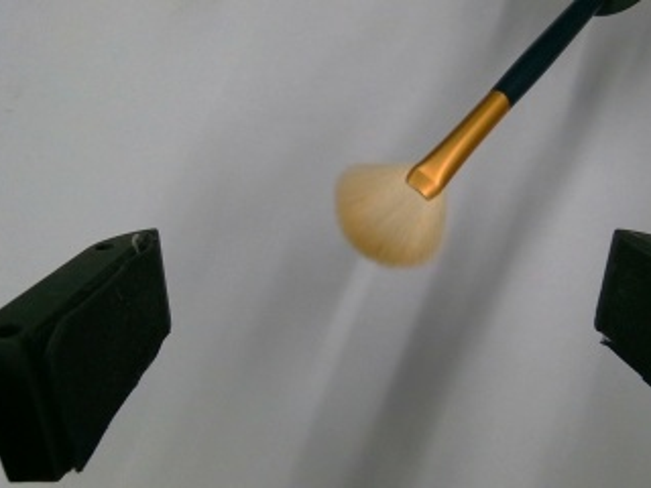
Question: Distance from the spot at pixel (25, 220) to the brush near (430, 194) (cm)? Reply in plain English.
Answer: Straight line: 17.6 cm.

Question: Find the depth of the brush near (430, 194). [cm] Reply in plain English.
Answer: The brush near (430, 194) sits about 10.4 cm away.

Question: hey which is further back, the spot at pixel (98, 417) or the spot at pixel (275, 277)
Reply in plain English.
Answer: It would be the spot at pixel (275, 277).

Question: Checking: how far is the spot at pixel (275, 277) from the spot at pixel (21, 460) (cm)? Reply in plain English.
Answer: Estimated: 11.3 cm.

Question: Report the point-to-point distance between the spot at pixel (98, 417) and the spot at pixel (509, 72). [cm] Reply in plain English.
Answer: Just about 11.7 cm.

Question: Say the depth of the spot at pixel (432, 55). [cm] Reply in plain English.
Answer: It's about 18.4 cm away.

